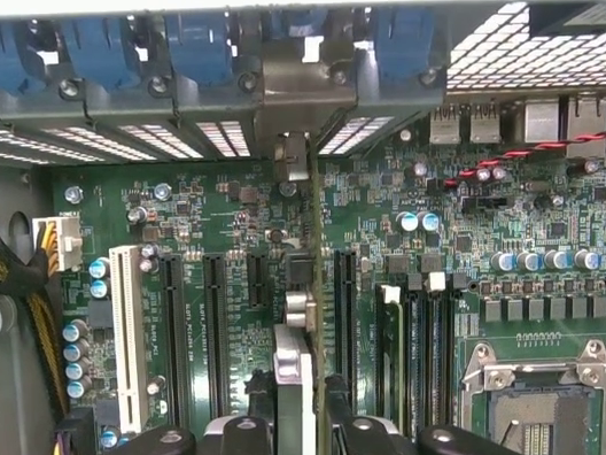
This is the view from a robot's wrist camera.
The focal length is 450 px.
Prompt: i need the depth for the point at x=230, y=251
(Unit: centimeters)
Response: The depth of the point at x=230, y=251 is 21.2 centimeters.

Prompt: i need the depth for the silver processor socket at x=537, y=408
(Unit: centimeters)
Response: The depth of the silver processor socket at x=537, y=408 is 22.5 centimeters.

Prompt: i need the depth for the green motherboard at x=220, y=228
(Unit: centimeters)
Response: The depth of the green motherboard at x=220, y=228 is 21.2 centimeters.

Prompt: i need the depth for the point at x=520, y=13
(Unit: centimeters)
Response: The depth of the point at x=520, y=13 is 10.9 centimeters.

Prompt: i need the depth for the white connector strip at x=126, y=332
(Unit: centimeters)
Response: The depth of the white connector strip at x=126, y=332 is 20.0 centimeters.

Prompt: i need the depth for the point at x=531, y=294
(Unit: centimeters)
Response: The depth of the point at x=531, y=294 is 22.3 centimeters.

